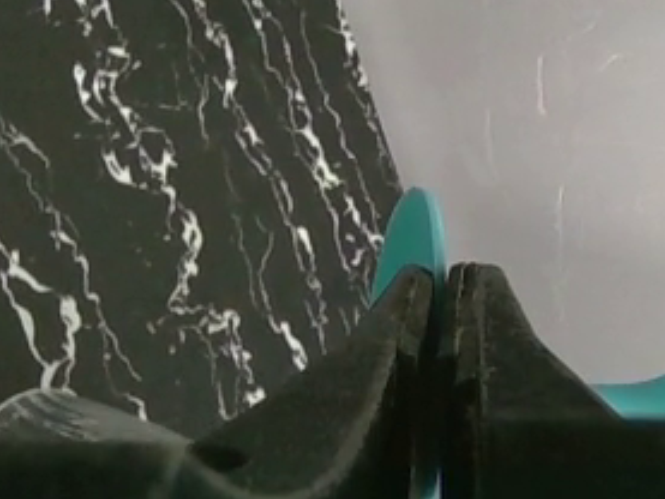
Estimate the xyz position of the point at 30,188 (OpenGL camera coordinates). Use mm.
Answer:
(-159, 34, -535)

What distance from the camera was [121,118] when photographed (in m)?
0.58

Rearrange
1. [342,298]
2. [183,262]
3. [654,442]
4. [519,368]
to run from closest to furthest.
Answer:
1. [654,442]
2. [519,368]
3. [183,262]
4. [342,298]

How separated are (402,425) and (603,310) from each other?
2.761 feet

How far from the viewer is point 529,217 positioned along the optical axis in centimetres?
86.0

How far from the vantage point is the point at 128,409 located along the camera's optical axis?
1.972ft

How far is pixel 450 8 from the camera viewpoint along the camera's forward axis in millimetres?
769

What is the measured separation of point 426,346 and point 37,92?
1.534 ft

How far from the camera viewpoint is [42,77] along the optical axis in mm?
537

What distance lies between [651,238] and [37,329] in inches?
20.29

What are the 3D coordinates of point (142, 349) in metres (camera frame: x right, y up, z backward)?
(-0.112, -0.059, -0.609)

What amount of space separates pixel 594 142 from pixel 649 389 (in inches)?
25.12

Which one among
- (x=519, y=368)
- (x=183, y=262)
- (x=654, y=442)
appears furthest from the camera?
(x=183, y=262)

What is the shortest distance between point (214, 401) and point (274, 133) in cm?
19.6

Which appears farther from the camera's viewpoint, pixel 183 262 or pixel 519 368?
pixel 183 262

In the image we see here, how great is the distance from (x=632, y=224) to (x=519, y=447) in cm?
81.8

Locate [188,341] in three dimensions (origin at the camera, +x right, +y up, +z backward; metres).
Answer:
(-0.090, -0.058, -0.640)

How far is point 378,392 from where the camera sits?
0.09 m

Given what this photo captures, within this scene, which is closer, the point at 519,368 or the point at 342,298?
the point at 519,368

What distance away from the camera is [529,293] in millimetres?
915

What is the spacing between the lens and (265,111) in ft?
2.29

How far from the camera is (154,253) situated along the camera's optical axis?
0.61 meters
